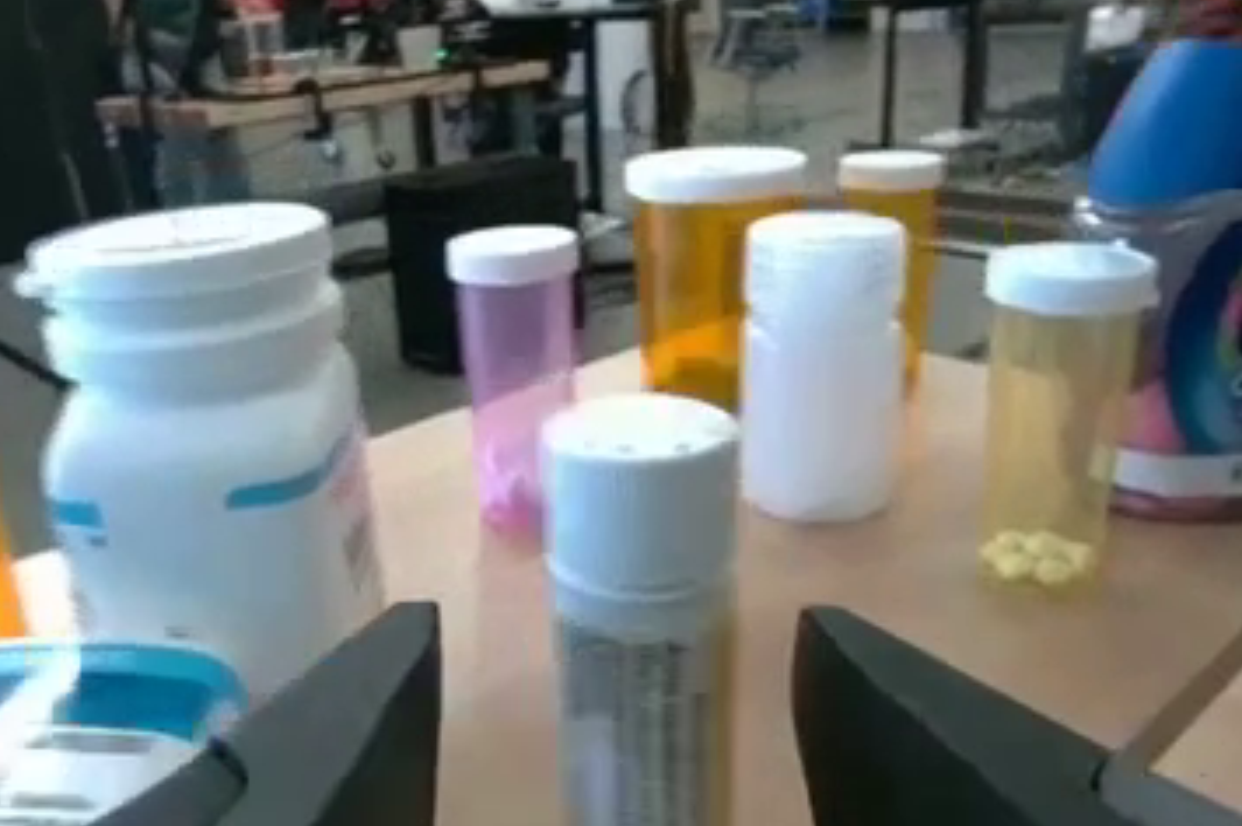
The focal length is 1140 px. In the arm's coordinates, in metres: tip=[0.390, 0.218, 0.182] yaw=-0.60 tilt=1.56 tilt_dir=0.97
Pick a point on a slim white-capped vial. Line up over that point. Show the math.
Slim white-capped vial: pixel (641, 698)
Going straight down, the gripper lands at: (640, 662)
Offset right in the picture ≈ 0.000 m
Offset up in the picture ≈ 0.000 m
Picture right, in the arm's axes = (cos(yaw), sin(yaw)) = (cos(-0.60), sin(-0.60)) = (0.825, -0.565)
Picture up, in the arm's axes = (-sin(yaw), cos(yaw)) = (0.565, 0.825)
Move = offset right × picture right + offset up × picture up = 0.000 × (0.825, -0.565) + 0.000 × (0.565, 0.825) = (0.000, 0.000) m
Goal = tip + move = (0.390, 0.218) + (0.000, 0.000) = (0.390, 0.218) m
Distance to move = √(0.000² + 0.000²) = 0.000 m
Lined up to begin with (within 0.02 m)? 0.000 < 0.02, so yes
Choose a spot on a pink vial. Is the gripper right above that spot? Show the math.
Pink vial: pixel (512, 369)
Going straight down, the gripper lands at: (640, 662)
Offset right in the picture ≈ -0.016 m
Offset up in the picture ≈ 0.135 m
Picture right, in the arm's axes = (cos(yaw), sin(yaw)) = (cos(-0.60), sin(-0.60)) = (0.825, -0.565)
Picture up, in the arm's axes = (-sin(yaw), cos(yaw)) = (0.565, 0.825)
Move = offset right × picture right + offset up × picture up = -0.016 × (0.825, -0.565) + 0.135 × (0.565, 0.825) = (0.063, 0.120) m
Goal = tip + move = (0.390, 0.218) + (0.063, 0.120) = (0.453, 0.338) m
Distance to move = √(0.063² + 0.120²) = 0.136 m
Lined up (within 0.02 m)? 0.136 ≥ 0.02, so no
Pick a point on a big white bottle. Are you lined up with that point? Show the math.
Big white bottle: pixel (211, 456)
Going straight down, the gripper lands at: (640, 662)
Offset right in the picture ≈ -0.051 m
Offset up in the picture ≈ 0.039 m
Picture right, in the arm's axes = (cos(yaw), sin(yaw)) = (cos(-0.60), sin(-0.60)) = (0.825, -0.565)
Picture up, in the arm's axes = (-sin(yaw), cos(yaw)) = (0.565, 0.825)
Move = offset right × picture right + offset up × picture up = -0.051 × (0.825, -0.565) + 0.039 × (0.565, 0.825) = (-0.020, 0.061) m
Goal = tip + move = (0.390, 0.218) + (-0.020, 0.061) = (0.370, 0.279) m
Distance to move = √((-0.020)² + 0.061²) = 0.064 m
Lined up (within 0.02 m)? 0.064 ≥ 0.02, so no
